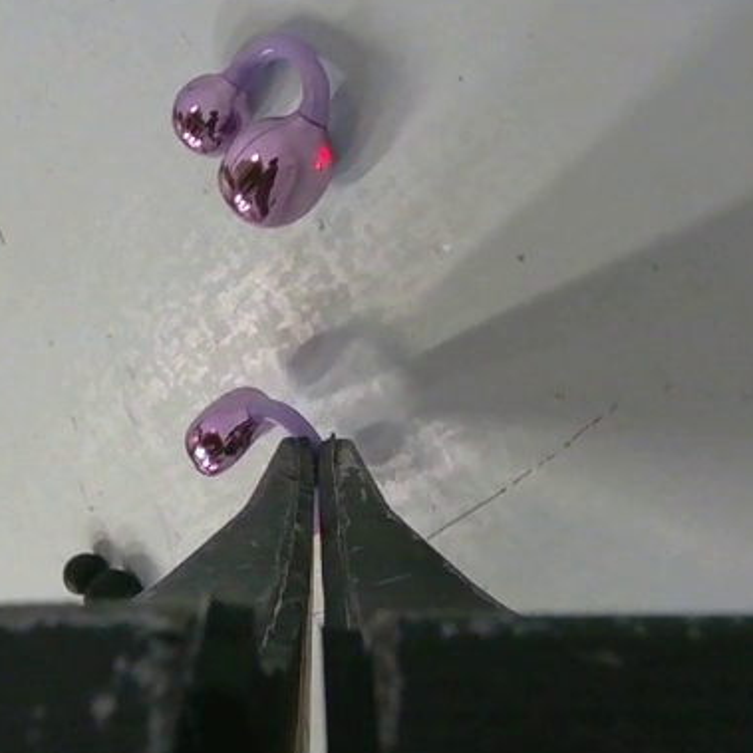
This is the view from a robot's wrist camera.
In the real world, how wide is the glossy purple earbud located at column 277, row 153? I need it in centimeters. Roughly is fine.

2cm

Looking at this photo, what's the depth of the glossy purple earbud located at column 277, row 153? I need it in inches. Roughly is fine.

5in

